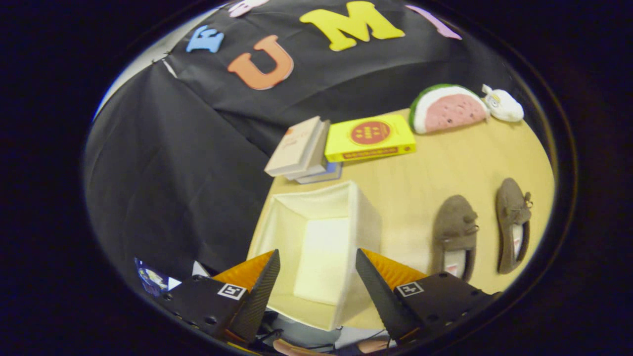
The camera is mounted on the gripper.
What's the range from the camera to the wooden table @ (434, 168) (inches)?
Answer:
Along the camera's viewing axis, the wooden table @ (434, 168) is 13.1 in out.
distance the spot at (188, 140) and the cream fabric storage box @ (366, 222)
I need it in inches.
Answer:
distance from the spot at (188, 140) to the cream fabric storage box @ (366, 222) is roughly 40.1 in
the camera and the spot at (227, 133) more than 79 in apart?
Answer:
no
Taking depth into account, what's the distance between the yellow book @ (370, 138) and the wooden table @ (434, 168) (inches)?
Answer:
The direct distance between the yellow book @ (370, 138) and the wooden table @ (434, 168) works out to 8.4 in.
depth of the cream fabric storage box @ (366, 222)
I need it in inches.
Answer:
The cream fabric storage box @ (366, 222) appears at a camera distance of 9.2 in.
